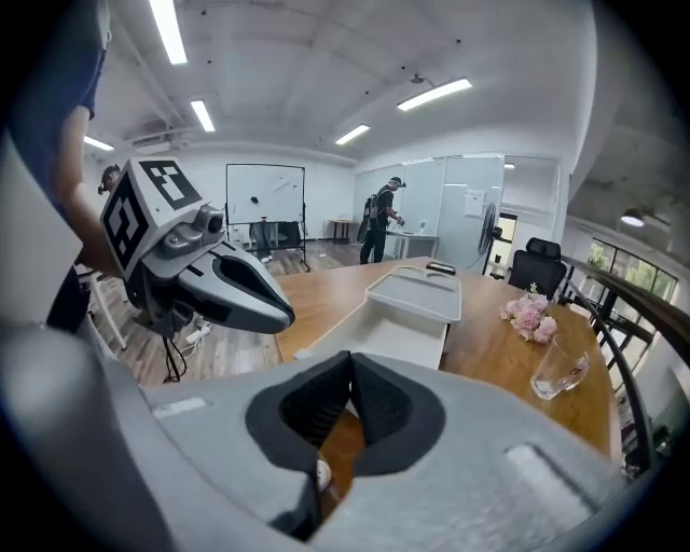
How far does the camera sit from point x=278, y=250 (inches)? Answer in JSON.
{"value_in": 160.3}
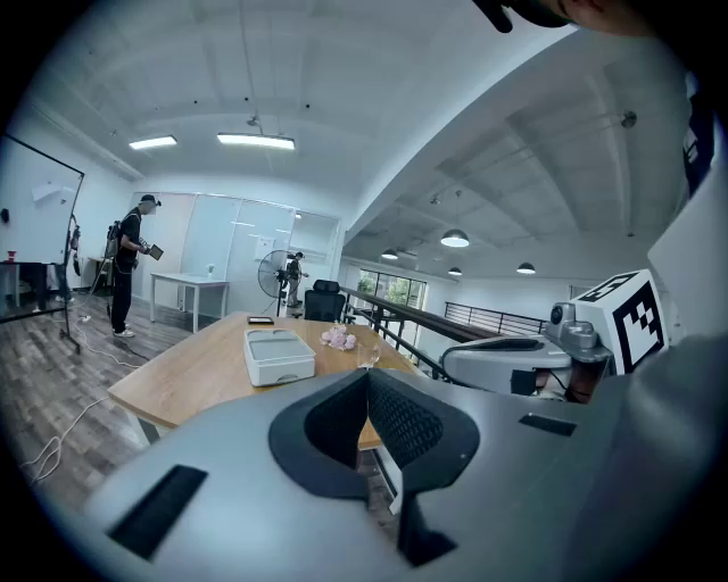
How far does the camera sit from point x=308, y=316 (inches)? Answer in JSON.
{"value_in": 82.9}
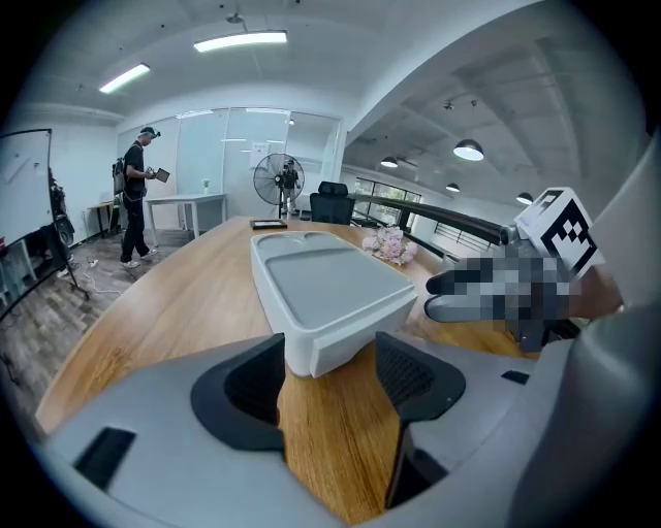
How far does the camera sit from point x=206, y=339 (inches)? Answer in JSON.
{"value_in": 6.6}
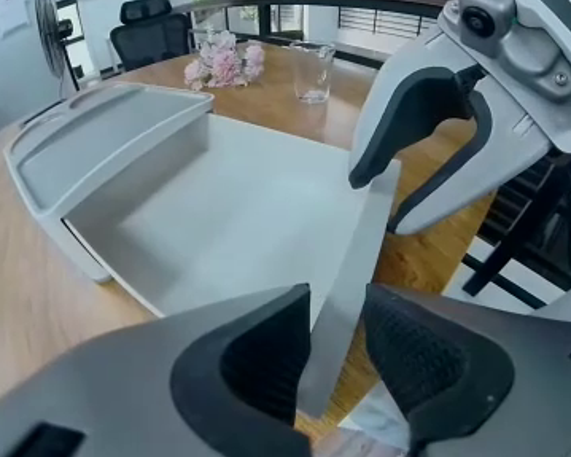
How far does the camera sit from point x=481, y=177 (inches)? Answer in JSON.
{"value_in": 3.6}
